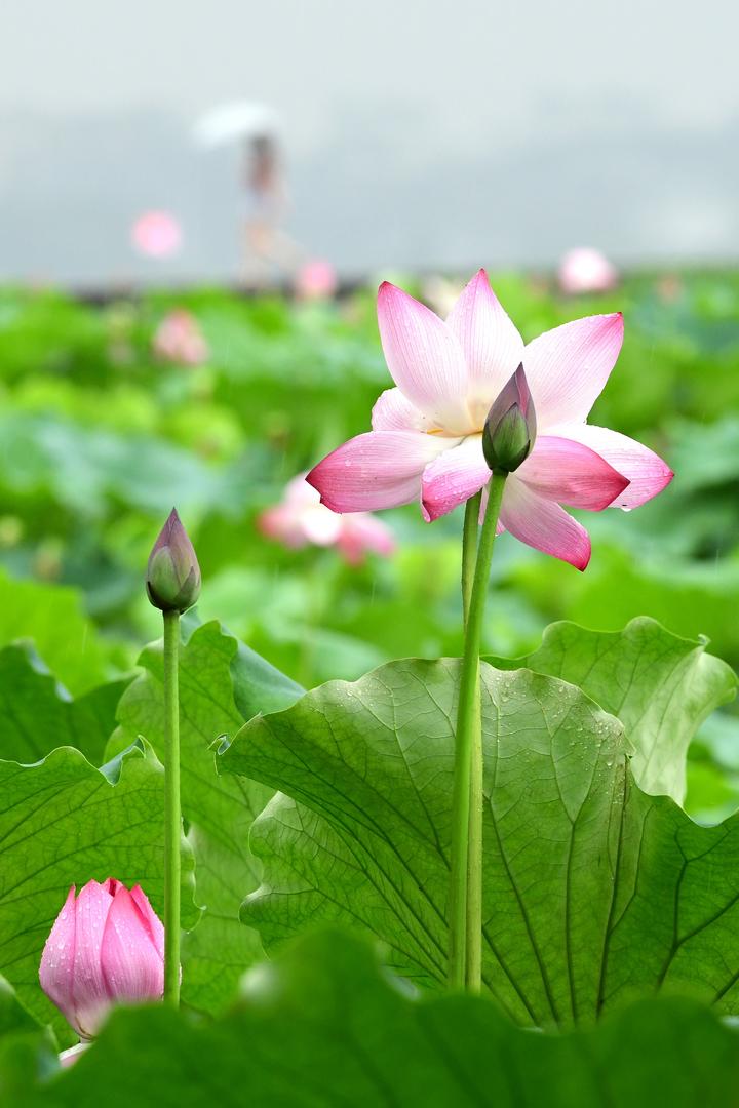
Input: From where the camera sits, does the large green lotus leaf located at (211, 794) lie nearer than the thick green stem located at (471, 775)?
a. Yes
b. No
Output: b
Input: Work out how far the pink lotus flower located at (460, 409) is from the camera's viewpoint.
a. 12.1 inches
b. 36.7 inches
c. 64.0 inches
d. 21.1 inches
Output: c
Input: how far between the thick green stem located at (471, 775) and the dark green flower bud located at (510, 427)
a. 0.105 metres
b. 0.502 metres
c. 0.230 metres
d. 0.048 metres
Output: c
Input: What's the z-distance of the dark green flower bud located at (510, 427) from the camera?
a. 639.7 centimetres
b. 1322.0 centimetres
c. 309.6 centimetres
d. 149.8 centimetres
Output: d
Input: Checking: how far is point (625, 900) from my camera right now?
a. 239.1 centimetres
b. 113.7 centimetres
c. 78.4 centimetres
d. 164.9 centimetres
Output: d
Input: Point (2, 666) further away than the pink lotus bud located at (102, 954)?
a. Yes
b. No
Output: a
